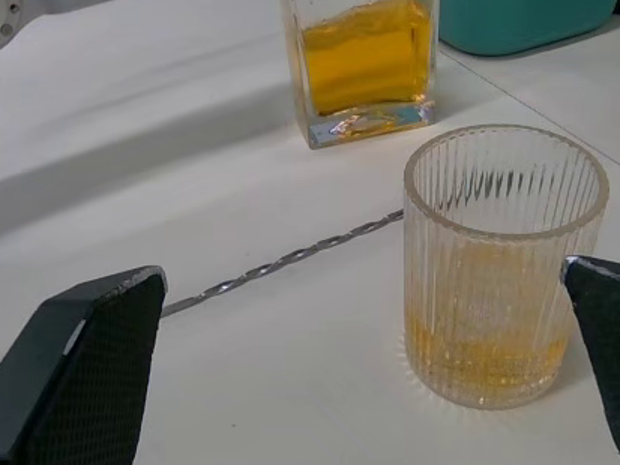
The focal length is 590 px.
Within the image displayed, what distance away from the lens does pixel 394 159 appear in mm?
374

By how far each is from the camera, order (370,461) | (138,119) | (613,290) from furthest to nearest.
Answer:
(138,119) → (370,461) → (613,290)

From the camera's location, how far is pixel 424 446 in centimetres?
22.8

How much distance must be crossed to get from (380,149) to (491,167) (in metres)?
0.156

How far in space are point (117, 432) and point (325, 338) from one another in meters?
0.197

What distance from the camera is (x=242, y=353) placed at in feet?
0.883

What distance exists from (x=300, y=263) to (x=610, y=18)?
37.2 centimetres

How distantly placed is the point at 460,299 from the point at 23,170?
0.325m

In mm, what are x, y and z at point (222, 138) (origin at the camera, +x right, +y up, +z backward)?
(-61, 65, -410)

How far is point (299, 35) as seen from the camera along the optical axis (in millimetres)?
355

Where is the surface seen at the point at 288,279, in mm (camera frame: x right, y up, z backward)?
(-11, -24, -302)

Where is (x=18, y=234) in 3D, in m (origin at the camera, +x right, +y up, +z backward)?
(-0.174, -0.001, -0.350)

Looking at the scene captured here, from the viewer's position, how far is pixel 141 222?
34.8 centimetres

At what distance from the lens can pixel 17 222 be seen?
0.359 metres

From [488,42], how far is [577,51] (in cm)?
7.3

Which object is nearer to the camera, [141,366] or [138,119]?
[141,366]

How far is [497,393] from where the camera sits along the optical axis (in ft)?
0.753

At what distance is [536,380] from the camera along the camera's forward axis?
8.95 inches

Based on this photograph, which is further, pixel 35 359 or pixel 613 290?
pixel 613 290

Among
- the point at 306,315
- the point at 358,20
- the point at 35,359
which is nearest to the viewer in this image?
the point at 35,359

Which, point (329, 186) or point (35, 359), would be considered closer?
point (35, 359)

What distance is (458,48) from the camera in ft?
1.548

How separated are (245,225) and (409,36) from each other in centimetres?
15.0
